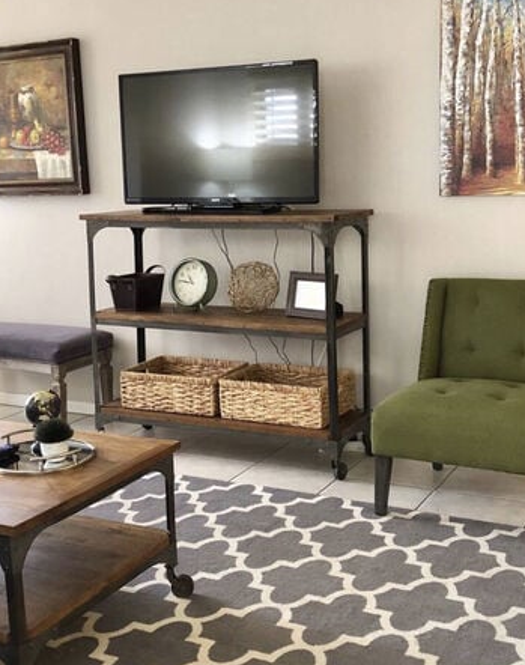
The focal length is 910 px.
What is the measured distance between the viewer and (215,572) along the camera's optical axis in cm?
297

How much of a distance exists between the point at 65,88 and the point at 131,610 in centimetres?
294

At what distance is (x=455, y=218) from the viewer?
12.8 feet

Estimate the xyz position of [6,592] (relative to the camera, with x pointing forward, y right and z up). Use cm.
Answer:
(227, -63, -64)

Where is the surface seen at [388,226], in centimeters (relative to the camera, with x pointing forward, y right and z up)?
(405, 57, 47)

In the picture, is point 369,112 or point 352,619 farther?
point 369,112

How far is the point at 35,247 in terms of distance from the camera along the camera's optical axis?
197 inches

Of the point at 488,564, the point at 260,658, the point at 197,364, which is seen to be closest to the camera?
the point at 260,658

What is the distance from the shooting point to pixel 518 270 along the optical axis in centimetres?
381

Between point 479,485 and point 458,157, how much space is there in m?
1.36

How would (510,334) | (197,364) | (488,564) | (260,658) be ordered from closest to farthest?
(260,658) → (488,564) → (510,334) → (197,364)

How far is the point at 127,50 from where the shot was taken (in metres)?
4.53

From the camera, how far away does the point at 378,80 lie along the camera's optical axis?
3.96 meters

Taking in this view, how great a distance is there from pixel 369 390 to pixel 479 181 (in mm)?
1040

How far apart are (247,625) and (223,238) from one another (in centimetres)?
223

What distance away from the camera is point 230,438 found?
4.43m

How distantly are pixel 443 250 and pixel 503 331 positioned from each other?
488 mm

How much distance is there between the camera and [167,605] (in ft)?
9.07

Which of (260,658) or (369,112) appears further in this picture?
(369,112)

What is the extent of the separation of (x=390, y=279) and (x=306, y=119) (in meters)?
0.81

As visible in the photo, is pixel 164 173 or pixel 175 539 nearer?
pixel 175 539

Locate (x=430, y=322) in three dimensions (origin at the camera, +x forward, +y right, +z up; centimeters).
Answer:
(378, 70, 4)

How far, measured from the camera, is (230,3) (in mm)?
4224
